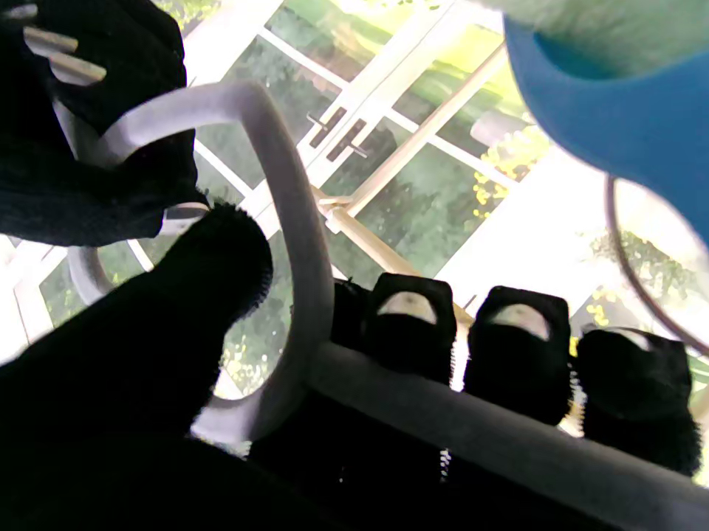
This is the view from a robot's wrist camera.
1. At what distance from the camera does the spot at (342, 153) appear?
54.5 cm
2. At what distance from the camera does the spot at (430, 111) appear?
52.8 cm
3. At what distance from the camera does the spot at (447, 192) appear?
48.1 cm
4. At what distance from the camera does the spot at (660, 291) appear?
39.9 cm
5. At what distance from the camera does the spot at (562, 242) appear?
43.4 cm
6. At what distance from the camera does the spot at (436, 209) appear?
47.8 cm
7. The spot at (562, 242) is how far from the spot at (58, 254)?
77.9 cm
